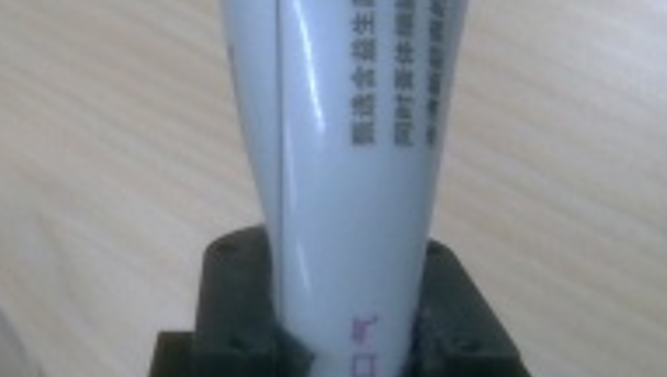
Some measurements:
Of the surface at (497, 291) and the surface at (413, 57), the camera is farther from the surface at (497, 291).
Of the white toothpaste tube near (350, 82) and the surface at (29, 162), the camera is farther from the surface at (29, 162).
Of the surface at (546, 158) and the surface at (361, 151), the camera is farther from the surface at (546, 158).
Of the surface at (319, 92) and the surface at (103, 301), the camera is farther from the surface at (103, 301).
